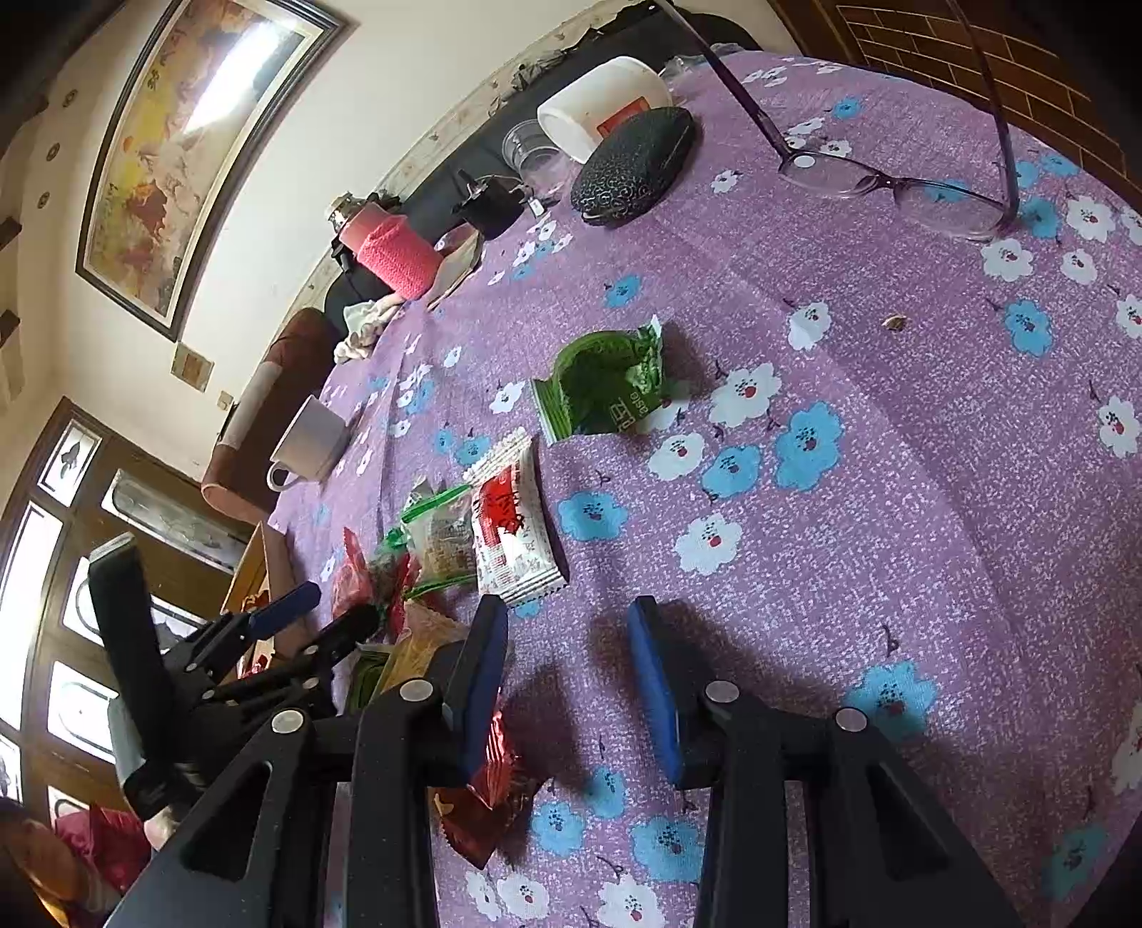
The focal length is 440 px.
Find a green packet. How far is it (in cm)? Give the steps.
Pixel: (607, 385)
Opposite edges: (592, 333), (610, 433)
Apparent span = √((610 − 592)² + (433 − 333)²) = 102 px
Actual span ≈ 3.8 cm
Depth = focal length × actual span / apparent span = 440 × 3.8 / 102 = 16.4 cm
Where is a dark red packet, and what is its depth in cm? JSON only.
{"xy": [493, 785], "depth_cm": 11.2}
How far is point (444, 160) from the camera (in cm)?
118.8
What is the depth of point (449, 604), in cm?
19.2
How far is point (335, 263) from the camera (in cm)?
153.2
